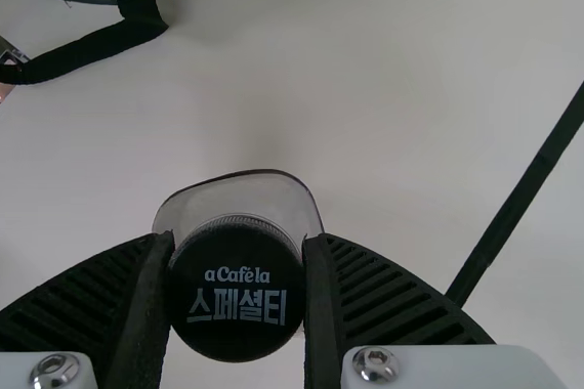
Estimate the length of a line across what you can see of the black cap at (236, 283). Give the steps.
Actual size ≈ 3.8 cm
Endpoints: (236, 215), (236, 360)
Size in the image = 360 - 215 = 145 px
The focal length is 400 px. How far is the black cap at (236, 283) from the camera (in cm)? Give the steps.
Distance from the camera = focal length × actual size / size in the image = 400 × 3.8 / 145 = 10.5 cm
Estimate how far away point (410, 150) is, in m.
0.336
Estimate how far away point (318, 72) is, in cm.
33.6
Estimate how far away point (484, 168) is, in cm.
34.0
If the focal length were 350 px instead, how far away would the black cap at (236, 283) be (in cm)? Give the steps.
Distance from the camera = focal length × actual size / size in the image = 350 × 3.8 / 145 = 9.2 cm
